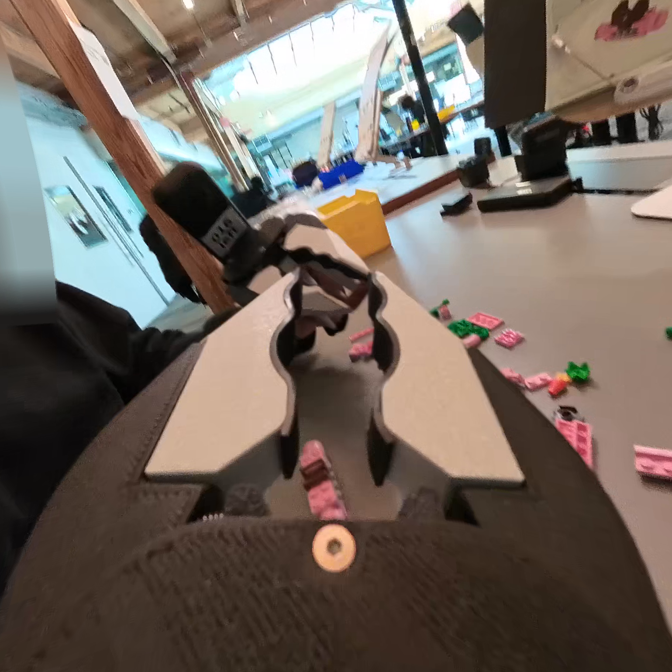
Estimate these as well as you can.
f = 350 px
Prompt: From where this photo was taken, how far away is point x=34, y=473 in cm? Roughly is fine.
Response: 26 centimeters

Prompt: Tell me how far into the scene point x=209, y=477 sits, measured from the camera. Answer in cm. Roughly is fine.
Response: 7 centimeters

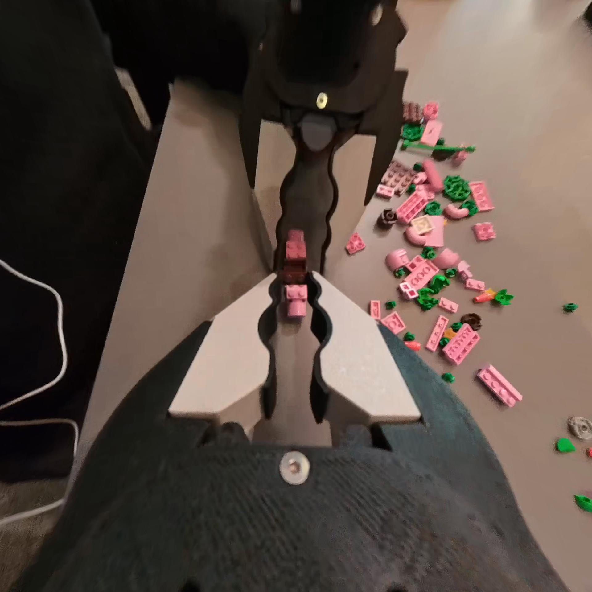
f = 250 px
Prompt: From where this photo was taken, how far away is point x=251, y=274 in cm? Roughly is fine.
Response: 22 centimeters

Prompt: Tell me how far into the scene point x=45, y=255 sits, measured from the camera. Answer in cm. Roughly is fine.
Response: 17 centimeters

